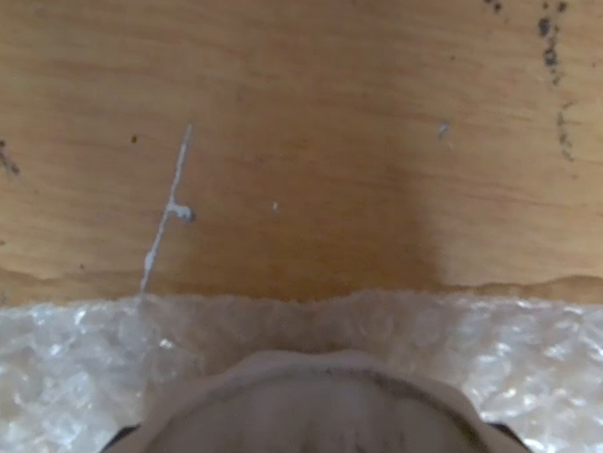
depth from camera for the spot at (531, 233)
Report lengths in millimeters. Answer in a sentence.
From where the picture was taken, the spot at (531, 233) is about 100 mm away.
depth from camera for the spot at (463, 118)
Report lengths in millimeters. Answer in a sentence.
From where the picture was taken, the spot at (463, 118) is about 93 mm away.
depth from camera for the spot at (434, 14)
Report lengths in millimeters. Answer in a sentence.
From where the picture was taken, the spot at (434, 14) is about 87 mm away.
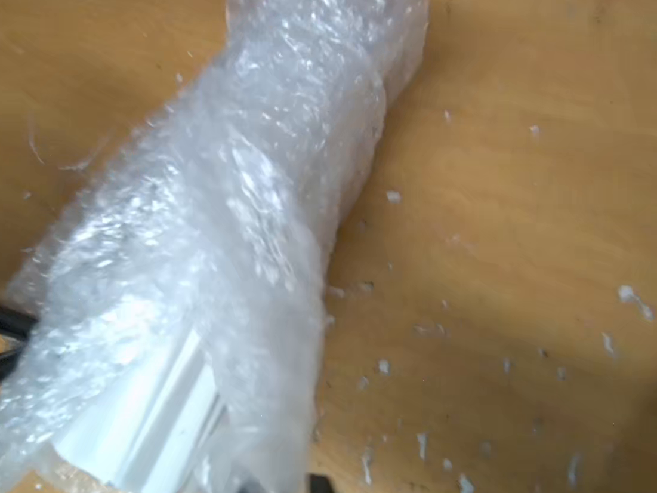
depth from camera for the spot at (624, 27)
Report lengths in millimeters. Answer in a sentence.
From where the picture was taken, the spot at (624, 27) is about 259 mm away.
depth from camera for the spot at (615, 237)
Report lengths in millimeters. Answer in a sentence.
From where the picture was taken, the spot at (615, 237) is about 217 mm away.
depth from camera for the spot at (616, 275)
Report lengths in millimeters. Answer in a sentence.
From where the picture was taken, the spot at (616, 275) is about 211 mm away.
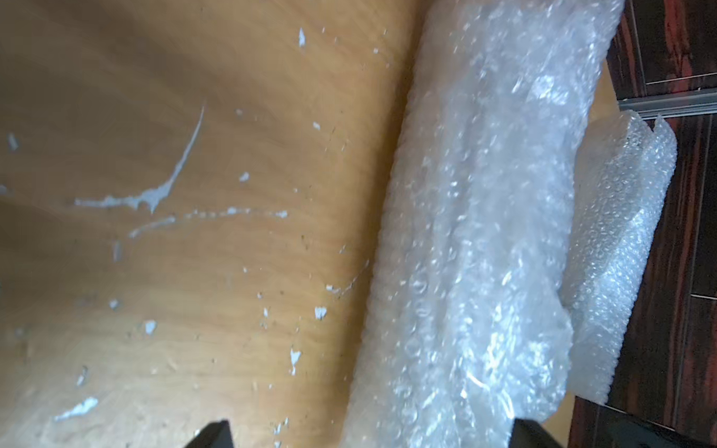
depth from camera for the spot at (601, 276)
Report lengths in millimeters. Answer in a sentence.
From where the picture was taken, the spot at (601, 276) is about 373 mm away.
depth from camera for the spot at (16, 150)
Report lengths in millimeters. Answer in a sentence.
From where the picture was taken, the spot at (16, 150) is about 105 mm away.
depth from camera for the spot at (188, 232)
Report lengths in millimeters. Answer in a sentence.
From where the picture was taken, the spot at (188, 232) is about 143 mm away.
